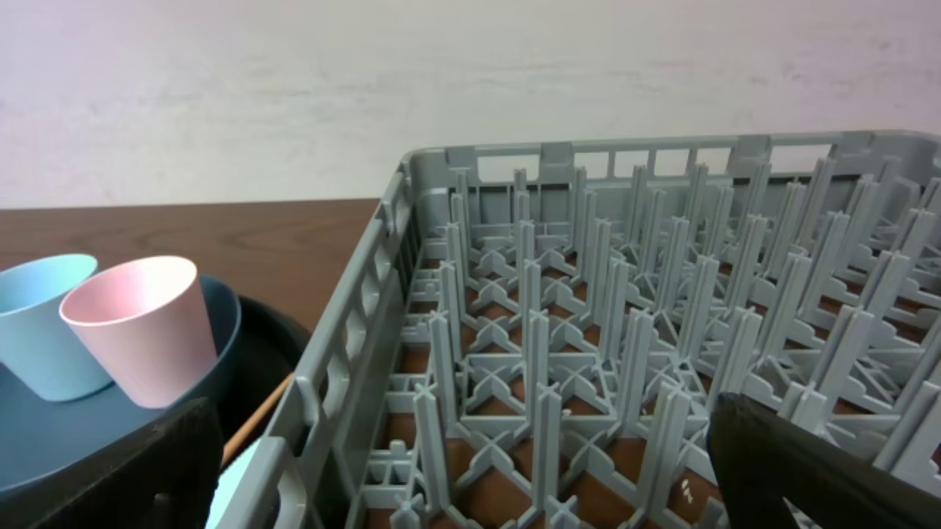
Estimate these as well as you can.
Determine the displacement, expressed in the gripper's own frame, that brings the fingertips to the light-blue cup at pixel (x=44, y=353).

It's 274 mm to the left, 110 mm down and 180 mm forward.

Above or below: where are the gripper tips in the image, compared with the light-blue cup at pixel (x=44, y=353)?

The gripper tips appear below the light-blue cup at pixel (x=44, y=353) in the image.

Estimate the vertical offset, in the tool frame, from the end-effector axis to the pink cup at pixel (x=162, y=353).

For the arm to point straight at the pink cup at pixel (x=162, y=353), its up/down shift in gripper coordinates is 99 mm down.

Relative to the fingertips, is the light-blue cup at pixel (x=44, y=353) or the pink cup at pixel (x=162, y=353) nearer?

Should be the pink cup.

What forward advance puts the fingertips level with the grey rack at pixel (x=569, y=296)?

That'd be 266 mm.

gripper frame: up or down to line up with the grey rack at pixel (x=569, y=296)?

In the gripper frame, pointing straight at the grey rack at pixel (x=569, y=296) requires the gripper to move down.

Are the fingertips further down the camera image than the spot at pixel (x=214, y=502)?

No.

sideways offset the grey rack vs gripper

About 81 mm to the right.

